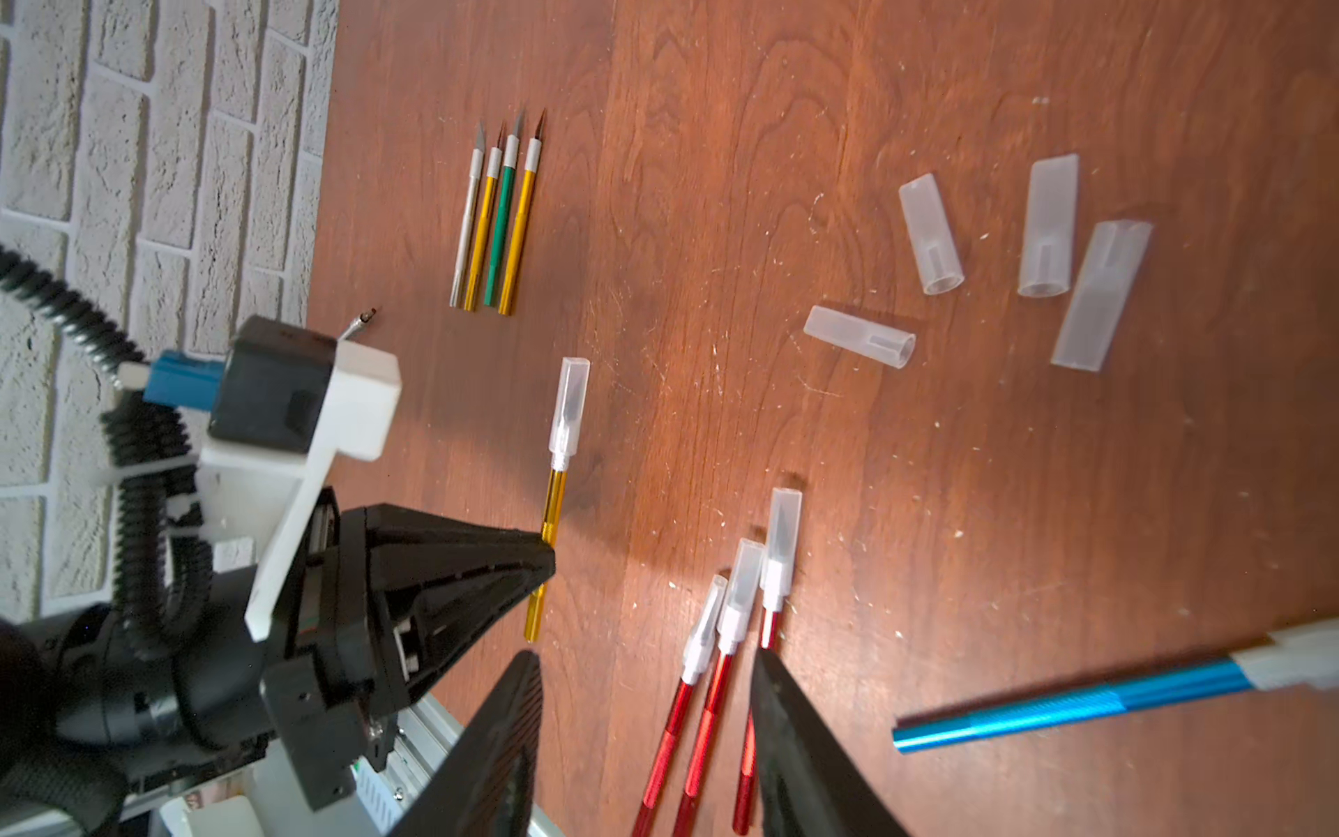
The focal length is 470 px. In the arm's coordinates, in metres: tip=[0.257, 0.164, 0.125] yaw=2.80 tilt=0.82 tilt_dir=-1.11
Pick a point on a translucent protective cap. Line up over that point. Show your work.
Translucent protective cap: at (886, 344)
Where the gripper would land: (649, 678)
Offset right in the picture ≈ 0.024 m
Offset up in the picture ≈ 0.079 m
Picture right, in the arm's axes = (cos(yaw), sin(yaw)) = (cos(2.80), sin(2.80)) = (-0.942, 0.335)
Picture up, in the arm's axes = (-sin(yaw), cos(yaw)) = (-0.335, -0.942)
Move = offset right × picture right + offset up × picture up = 0.024 × (-0.942, 0.335) + 0.079 × (-0.335, -0.942) = (-0.049, -0.066) m
Goal = tip + move = (0.257, 0.164) + (-0.049, -0.066) = (0.208, 0.098) m
Length of the move = √((-0.049)² + (-0.066)²) = 0.082 m
Lined up before the move (within 0.02 m)? 0.082 ≥ 0.02, so no
